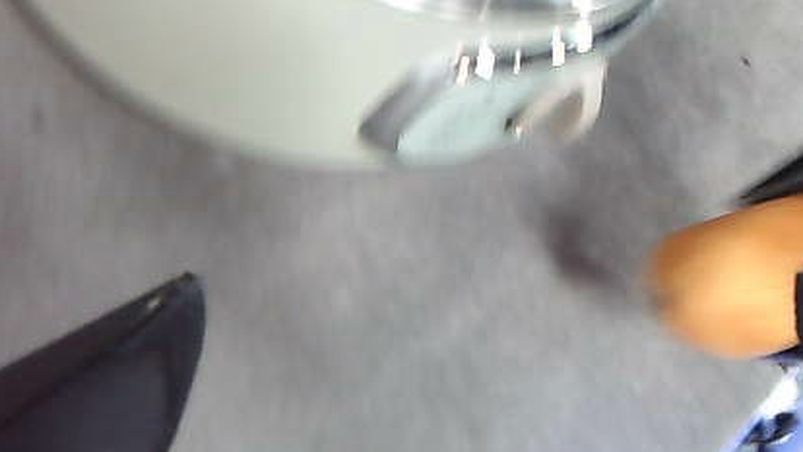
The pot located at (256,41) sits 13.8 cm from the gripper's fingertips.
